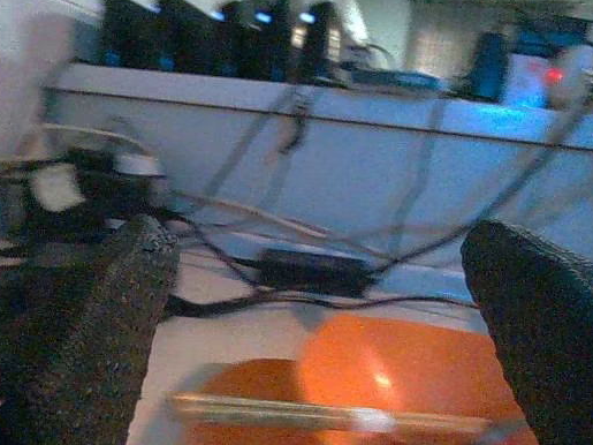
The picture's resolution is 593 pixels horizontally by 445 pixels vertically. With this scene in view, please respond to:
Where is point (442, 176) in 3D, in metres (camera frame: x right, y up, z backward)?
(0.163, 0.051, -0.520)

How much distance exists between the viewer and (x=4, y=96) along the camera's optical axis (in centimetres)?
56.8

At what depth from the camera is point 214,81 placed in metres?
0.561

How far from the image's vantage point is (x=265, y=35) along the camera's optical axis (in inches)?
23.67

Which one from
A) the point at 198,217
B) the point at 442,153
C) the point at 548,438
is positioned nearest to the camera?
the point at 548,438

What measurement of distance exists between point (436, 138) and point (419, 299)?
0.182 metres

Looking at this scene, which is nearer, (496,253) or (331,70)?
(496,253)

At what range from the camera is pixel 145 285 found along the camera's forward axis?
3.40 inches

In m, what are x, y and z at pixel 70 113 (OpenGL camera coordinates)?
(-0.320, 0.154, -0.642)

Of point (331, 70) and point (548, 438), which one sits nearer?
point (548, 438)

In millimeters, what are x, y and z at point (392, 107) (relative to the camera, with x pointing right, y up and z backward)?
(106, 127, -514)

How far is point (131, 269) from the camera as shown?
8.1 centimetres

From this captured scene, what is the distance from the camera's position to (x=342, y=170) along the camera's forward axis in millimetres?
550

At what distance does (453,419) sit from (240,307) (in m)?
0.246

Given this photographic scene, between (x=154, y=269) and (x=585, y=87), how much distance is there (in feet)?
1.723

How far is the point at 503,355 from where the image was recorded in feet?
0.288

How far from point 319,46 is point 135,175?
0.891 feet

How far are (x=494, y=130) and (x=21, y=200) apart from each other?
1.760 ft

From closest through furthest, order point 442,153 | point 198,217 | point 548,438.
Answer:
point 548,438, point 442,153, point 198,217

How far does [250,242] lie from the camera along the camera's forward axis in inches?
23.10

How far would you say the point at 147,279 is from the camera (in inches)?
3.43

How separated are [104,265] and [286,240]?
50.7 cm

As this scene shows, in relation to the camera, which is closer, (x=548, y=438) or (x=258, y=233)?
(x=548, y=438)
